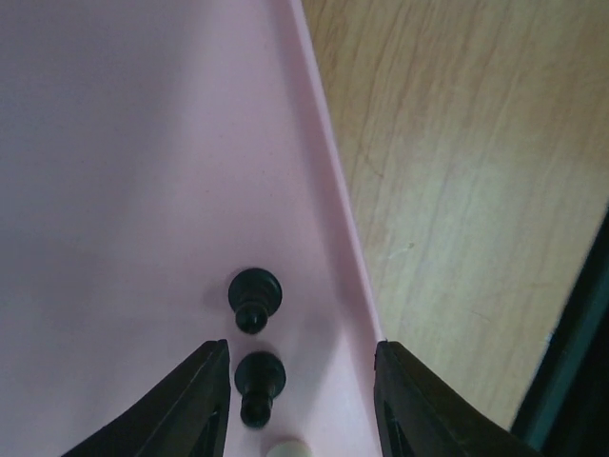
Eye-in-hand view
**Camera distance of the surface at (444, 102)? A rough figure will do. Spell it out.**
eleven centimetres

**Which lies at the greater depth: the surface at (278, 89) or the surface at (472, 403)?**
the surface at (472, 403)

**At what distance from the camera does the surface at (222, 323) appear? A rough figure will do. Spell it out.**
eleven centimetres

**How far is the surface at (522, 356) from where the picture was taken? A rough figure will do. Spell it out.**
thirteen centimetres

